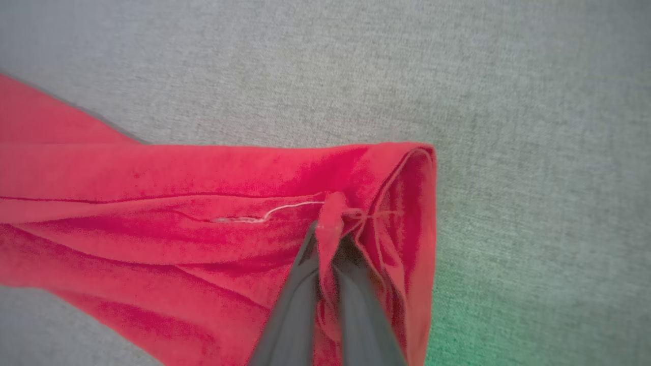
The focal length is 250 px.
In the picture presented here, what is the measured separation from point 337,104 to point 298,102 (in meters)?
0.020

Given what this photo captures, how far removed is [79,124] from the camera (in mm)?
140

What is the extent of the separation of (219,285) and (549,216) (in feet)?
0.450

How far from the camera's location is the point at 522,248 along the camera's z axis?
94mm

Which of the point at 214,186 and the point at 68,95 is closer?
the point at 214,186

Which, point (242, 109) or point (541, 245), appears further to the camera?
point (242, 109)

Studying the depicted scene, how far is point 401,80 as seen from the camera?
12.1cm

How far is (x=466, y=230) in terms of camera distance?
0.324ft

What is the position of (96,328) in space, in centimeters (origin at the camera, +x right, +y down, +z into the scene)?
(-11.0, 7.1, 11.6)

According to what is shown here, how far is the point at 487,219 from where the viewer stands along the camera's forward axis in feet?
0.323

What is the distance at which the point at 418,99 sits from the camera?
117mm

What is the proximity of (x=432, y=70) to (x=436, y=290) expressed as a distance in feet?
0.327

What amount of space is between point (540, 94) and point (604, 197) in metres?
0.050

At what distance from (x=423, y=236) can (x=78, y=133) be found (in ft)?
0.617

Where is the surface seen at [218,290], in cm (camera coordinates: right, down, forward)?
(-4.6, 4.7, 10.8)

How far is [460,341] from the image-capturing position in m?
0.091

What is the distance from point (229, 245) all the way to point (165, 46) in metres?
0.133

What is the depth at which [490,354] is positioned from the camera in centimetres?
8.8

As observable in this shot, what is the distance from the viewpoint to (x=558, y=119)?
106 mm

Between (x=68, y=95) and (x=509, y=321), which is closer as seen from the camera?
(x=509, y=321)

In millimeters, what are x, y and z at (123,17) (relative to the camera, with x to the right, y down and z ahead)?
(-142, -117, 169)
